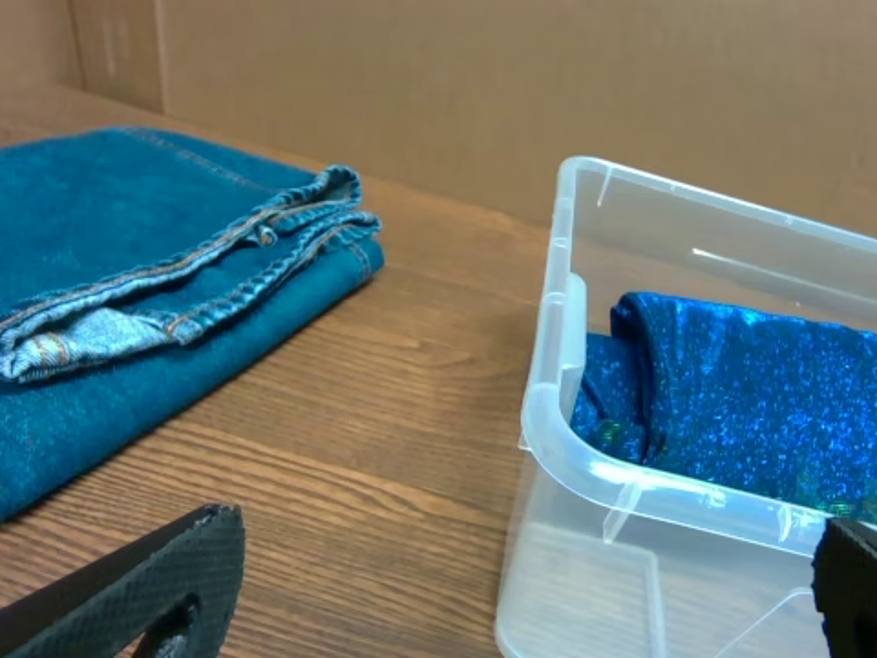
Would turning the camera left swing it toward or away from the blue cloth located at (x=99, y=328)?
Toward.

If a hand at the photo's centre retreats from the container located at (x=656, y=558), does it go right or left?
Left.

